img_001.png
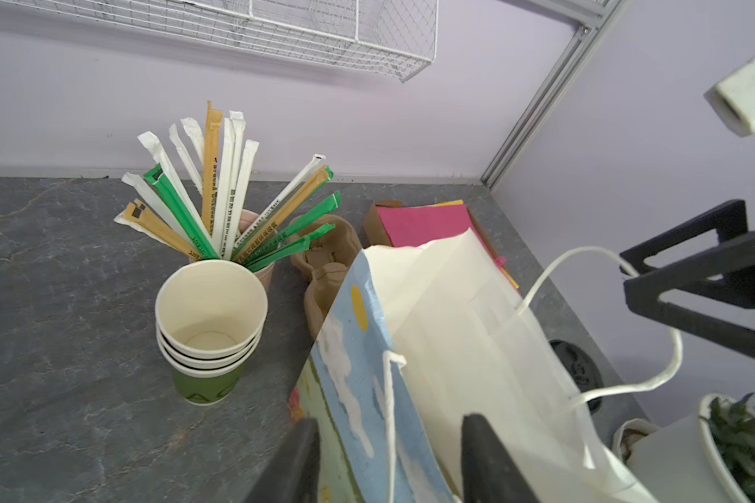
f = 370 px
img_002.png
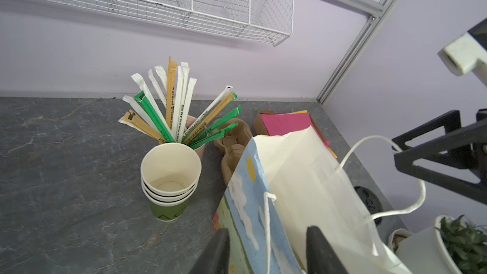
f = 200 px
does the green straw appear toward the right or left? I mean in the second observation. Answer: Left.
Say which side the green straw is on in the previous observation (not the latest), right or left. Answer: Left.
